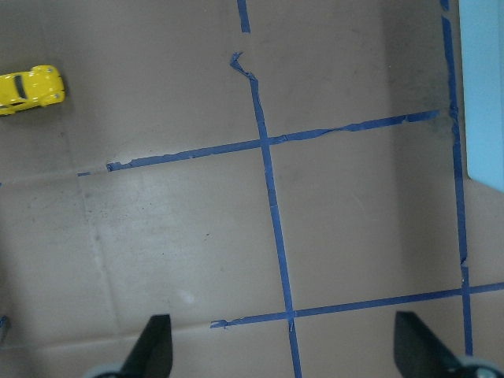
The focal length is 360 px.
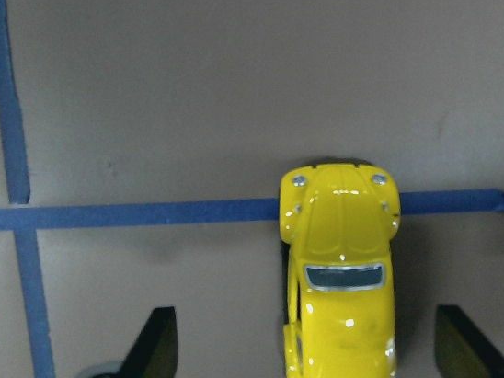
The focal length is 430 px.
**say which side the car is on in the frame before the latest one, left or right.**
left

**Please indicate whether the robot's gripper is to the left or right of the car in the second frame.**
left

